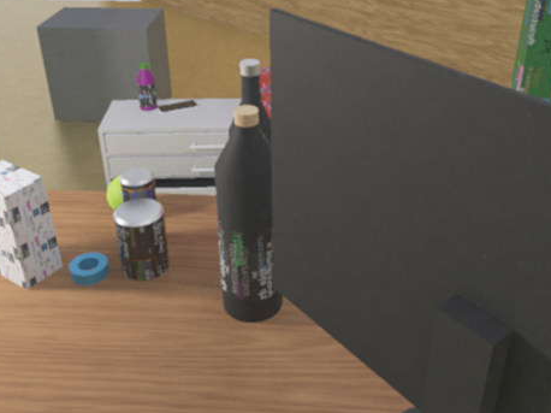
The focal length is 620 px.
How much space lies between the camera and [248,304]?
885mm

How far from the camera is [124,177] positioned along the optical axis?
985 millimetres

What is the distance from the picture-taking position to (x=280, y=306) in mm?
926

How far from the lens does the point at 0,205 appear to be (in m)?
0.895

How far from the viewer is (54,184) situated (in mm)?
2713

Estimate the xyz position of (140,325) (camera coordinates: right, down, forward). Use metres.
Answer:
(-0.191, 0.167, 0.903)

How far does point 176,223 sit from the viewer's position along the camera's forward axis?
1114 millimetres

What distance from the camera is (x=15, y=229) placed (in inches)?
35.99

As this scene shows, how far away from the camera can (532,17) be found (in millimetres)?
1788

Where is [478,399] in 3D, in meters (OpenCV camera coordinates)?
(0.164, 0.155, 0.514)
